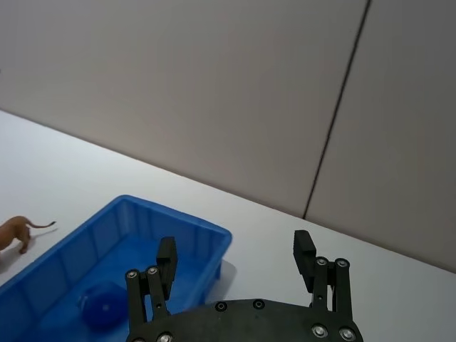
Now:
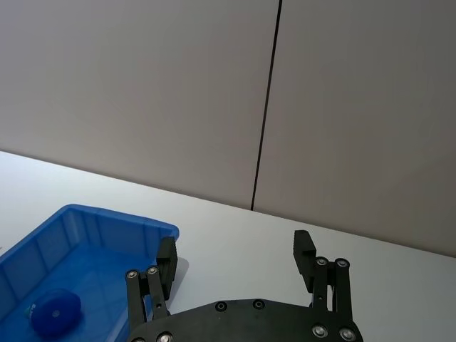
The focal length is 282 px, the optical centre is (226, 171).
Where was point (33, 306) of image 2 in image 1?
[85, 297]
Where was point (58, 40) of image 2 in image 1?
[125, 27]
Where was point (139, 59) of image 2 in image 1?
[205, 50]
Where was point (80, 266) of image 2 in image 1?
[128, 258]
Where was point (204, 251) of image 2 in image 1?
[253, 259]
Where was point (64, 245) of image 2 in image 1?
[115, 234]
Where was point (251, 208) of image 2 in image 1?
[303, 217]
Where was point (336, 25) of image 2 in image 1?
[442, 22]
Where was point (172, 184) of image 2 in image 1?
[222, 182]
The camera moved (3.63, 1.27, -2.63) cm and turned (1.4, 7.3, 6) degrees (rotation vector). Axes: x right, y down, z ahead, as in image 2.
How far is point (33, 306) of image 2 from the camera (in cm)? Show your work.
Same point in image 1: (85, 297)
Lens distortion: small
Corrected for the turn = (85, 297) rotated by (-1.4, -7.3, -6) degrees = (51, 332)
Disparity in y = 332 − 306 = 26 px
Pixels from centre = 332 − 171 = 161 px
Depth = (focal length × move down − pixels from centre × move ahead) / disparity = (282 × 1.27 − 161 × (-2.63)) / 26 = (358.14 − (-423.43)) / 26 = 781.57 / 26 = 30.1 cm
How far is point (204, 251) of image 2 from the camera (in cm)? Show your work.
Same point in image 1: (253, 259)
Lens distortion: small
Corrected for the turn = (253, 259) rotated by (-1.4, -7.3, -6) degrees = (227, 265)
Disparity in x = 227 − 204 = 23 px
Pixels from centre = 227 − 226 = 1 px
Depth = (focal length × move right − pixels from centre × move ahead) / disparity = (282 × 3.63 − 1 × (-2.63)) / 23 = (1023.66 − (-2.63)) / 23 = 1026.29 / 23 = 44.6 cm
